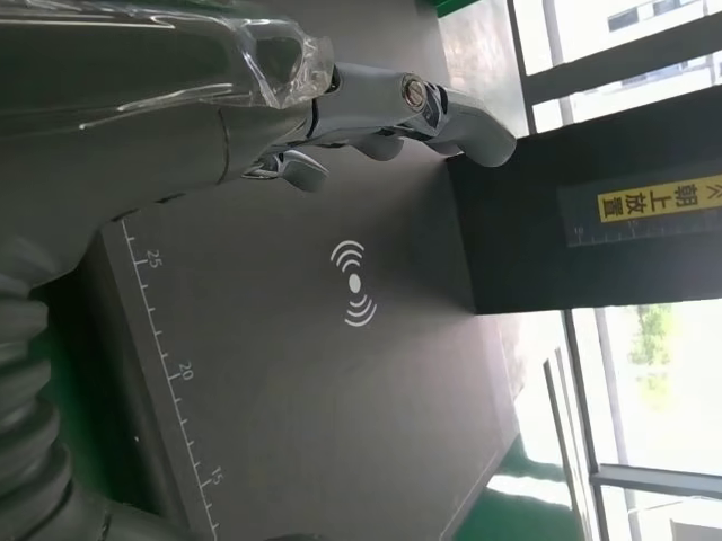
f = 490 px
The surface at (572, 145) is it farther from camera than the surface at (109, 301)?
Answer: yes
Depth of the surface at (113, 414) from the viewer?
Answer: 19.9 cm
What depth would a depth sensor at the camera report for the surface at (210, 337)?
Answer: 22.0 cm
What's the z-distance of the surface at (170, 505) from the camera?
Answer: 20.4 cm
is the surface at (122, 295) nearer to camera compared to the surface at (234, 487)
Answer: yes
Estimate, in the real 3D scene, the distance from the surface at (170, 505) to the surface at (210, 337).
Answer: 7.0 cm
